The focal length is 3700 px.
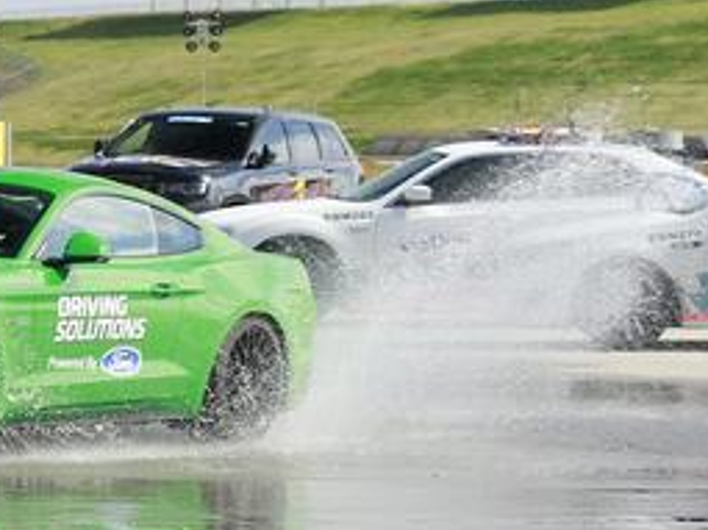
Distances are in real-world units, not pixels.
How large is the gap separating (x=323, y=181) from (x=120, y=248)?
56.5 ft

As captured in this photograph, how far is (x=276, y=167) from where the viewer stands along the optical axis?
112ft

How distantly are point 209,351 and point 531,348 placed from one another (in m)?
9.43

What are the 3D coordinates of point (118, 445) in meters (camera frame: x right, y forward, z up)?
(-1.10, 17.18, -0.84)

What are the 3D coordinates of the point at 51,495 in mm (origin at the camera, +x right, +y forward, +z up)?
(-1177, 14397, -896)

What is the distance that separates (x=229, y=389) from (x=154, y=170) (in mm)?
16091

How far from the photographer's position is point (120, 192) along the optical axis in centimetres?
1734

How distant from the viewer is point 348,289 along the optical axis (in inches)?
1134

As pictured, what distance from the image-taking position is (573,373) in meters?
23.8

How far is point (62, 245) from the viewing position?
1663cm

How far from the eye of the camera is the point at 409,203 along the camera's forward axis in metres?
28.8

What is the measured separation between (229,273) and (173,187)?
15.7 m

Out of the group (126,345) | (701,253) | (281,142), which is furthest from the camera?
(281,142)

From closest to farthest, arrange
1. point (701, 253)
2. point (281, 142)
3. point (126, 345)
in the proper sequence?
point (126, 345), point (701, 253), point (281, 142)

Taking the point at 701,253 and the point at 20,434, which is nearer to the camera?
the point at 20,434

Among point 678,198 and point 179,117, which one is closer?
point 678,198

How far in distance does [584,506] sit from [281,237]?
14.2 m

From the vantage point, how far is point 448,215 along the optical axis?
28.7 m

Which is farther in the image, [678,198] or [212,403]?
[678,198]

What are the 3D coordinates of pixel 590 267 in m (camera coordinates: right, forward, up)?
(1.71, 26.81, -0.02)

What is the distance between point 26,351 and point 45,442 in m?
0.98

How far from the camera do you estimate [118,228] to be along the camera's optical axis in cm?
1713

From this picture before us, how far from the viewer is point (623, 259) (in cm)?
2664
